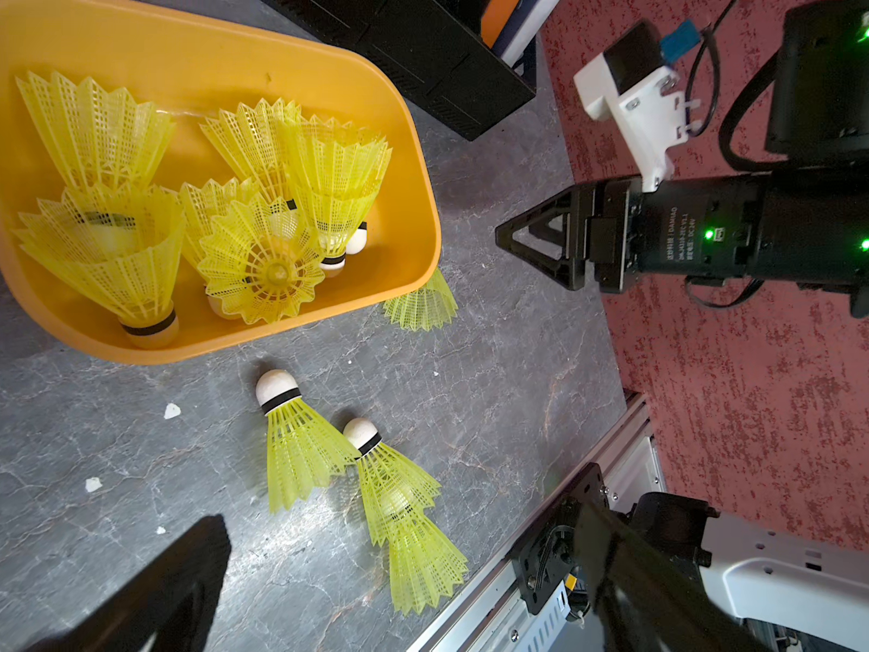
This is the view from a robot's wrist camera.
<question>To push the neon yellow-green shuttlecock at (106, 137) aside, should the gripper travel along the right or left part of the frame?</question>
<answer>Left</answer>
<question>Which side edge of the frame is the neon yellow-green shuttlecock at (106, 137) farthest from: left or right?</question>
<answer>Right</answer>
